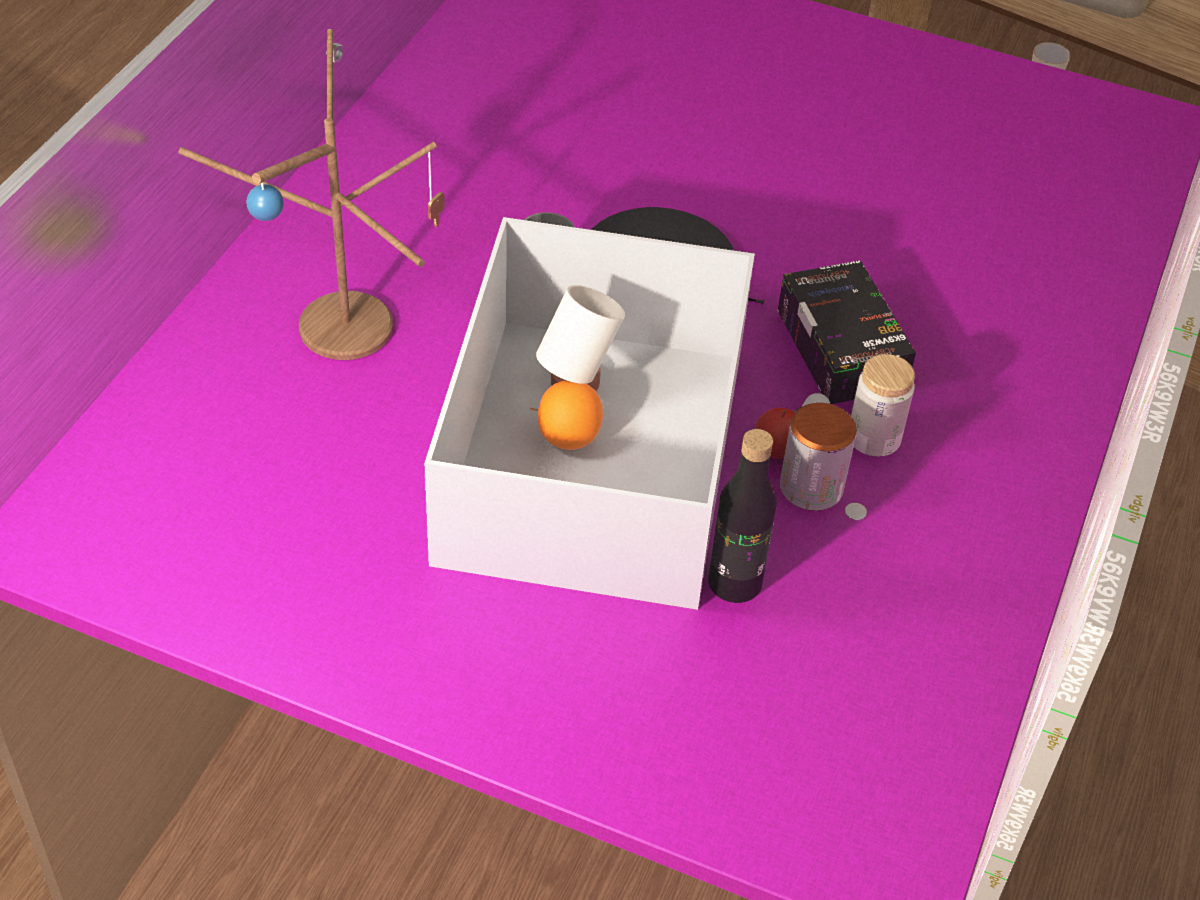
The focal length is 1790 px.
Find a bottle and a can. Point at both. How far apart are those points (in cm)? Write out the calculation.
Bottle: at (744, 524), depth ≈ 185.7 cm
Can: at (817, 456), depth ≈ 197.8 cm
Offset in the image plane ≈ 11.5 cm
Depth offset = 197.8 - 185.7 = 12.1 cm
Total distance = √(offset in the image plane² + depth offset²) = √(11.5² + 12.1²) = 16.7 cm
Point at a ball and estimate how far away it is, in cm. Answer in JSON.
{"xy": [265, 202], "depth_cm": 192.0}
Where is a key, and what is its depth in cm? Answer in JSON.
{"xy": [436, 207], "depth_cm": 213.4}
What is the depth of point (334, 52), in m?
2.052
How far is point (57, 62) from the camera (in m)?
4.013
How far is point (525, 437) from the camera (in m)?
2.103
